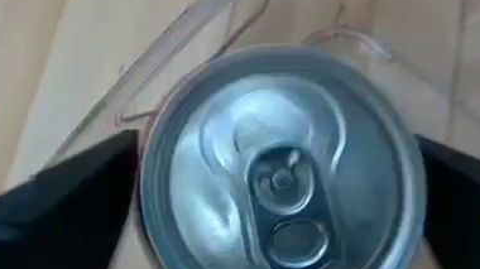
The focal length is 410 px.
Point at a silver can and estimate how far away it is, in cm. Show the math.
Location: (282, 191)
Edge pixels: (140, 176), (423, 174)
Size in pixels = √((423 - 140)² + (176 - 174)²) = 283 px
True size ≈ 5.9 cm
Depth = focal length · true size / size in pixels = 410 · 5.9 / 283 = 8.5 cm
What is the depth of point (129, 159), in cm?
9.7
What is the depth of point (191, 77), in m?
0.089
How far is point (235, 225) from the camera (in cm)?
8.4
